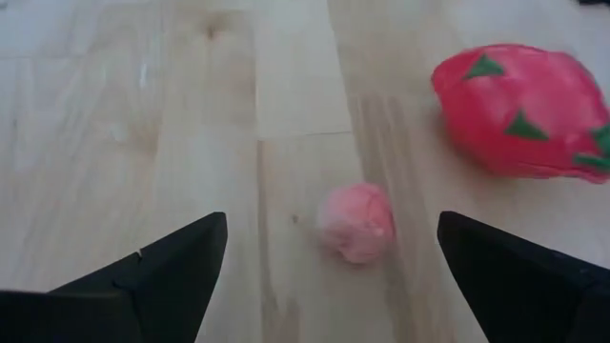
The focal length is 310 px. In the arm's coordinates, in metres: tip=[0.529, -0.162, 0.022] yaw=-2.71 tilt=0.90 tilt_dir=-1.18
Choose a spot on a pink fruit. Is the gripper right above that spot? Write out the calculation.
Pink fruit: pixel (519, 93)
Where the gripper would land: (336, 228)
Offset right in the picture ≈ 0.064 m
Offset up in the picture ≈ 0.040 m
Picture right, in the arm's axes = (cos(yaw), sin(yaw)) = (cos(-2.71), sin(-2.71)) = (-0.908, -0.418)
Picture up, in the arm's axes = (-sin(yaw), cos(yaw)) = (0.418, -0.908)
Move = offset right × picture right + offset up × picture up = 0.064 × (-0.908, -0.418) + 0.040 × (0.418, -0.908) = (-0.041, -0.063) m
Goal = tip + move = (0.529, -0.162) + (-0.041, -0.063) = (0.488, -0.225) m
Length of the move = √((-0.041)² + (-0.063)²) = 0.075 m
Lined up (within 0.02 m)? 0.075 ≥ 0.02, so no
